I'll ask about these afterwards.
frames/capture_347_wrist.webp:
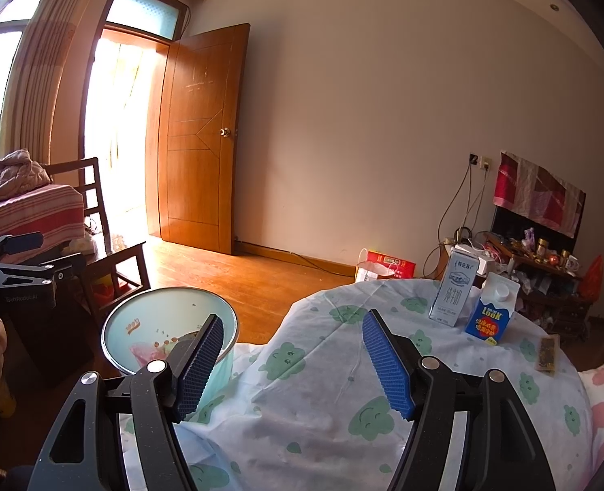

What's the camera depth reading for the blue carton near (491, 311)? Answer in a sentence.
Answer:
It's roughly 0.32 m from the lens.
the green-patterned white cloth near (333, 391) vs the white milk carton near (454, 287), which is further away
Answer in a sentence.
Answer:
My answer is the white milk carton.
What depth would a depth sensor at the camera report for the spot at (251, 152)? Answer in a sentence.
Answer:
It's 1.76 m away.
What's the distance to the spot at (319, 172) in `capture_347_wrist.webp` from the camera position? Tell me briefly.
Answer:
Maybe 1.69 m.
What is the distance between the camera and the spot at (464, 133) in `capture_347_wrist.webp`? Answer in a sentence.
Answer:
Its depth is about 1.31 m.
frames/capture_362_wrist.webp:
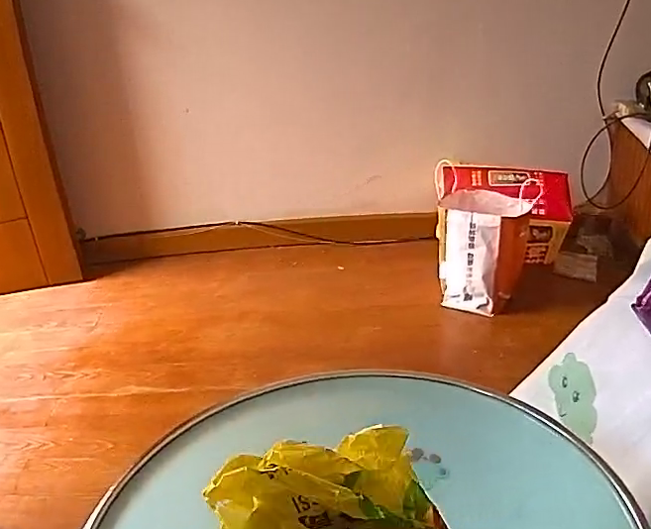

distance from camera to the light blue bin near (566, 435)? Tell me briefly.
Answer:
Somewhere near 0.24 m.
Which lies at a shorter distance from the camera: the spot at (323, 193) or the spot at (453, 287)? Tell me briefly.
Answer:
Going with the spot at (453, 287).
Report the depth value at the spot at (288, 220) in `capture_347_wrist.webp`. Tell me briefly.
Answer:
1.86 m or so.
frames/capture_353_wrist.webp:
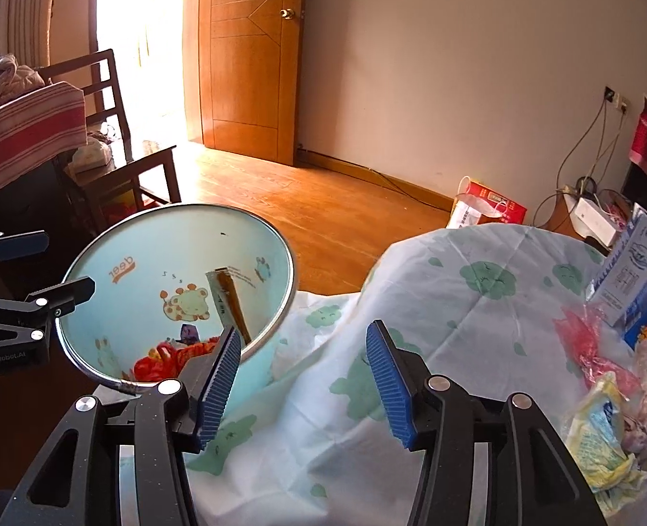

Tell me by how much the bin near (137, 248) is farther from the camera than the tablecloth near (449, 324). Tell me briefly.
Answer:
Approximately 0.09 m.
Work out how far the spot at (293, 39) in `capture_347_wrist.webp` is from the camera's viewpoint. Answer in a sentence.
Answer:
I'd estimate 1.38 m.
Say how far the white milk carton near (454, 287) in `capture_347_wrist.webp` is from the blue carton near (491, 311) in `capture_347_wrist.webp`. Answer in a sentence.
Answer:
It comes to 0.09 m.
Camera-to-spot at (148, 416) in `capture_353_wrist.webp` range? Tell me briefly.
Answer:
Roughly 0.06 m.
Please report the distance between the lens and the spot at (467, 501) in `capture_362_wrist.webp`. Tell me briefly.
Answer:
0.29 m or so.
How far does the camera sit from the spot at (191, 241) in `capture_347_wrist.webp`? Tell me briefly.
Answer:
Around 2.02 m.
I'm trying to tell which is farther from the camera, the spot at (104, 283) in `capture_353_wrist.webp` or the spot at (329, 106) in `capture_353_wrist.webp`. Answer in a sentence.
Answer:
The spot at (329, 106) in `capture_353_wrist.webp` lies farther out.
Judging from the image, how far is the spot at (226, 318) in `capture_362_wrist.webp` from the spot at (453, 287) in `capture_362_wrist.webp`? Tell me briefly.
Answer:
Straight line: 0.55 m.
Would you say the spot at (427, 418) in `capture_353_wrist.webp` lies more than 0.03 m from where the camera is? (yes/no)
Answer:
yes
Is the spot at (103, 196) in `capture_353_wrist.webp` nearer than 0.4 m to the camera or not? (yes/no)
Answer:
no
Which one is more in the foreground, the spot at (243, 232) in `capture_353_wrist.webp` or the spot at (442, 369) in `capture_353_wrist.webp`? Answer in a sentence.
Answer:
The spot at (442, 369) in `capture_353_wrist.webp` is nearer.
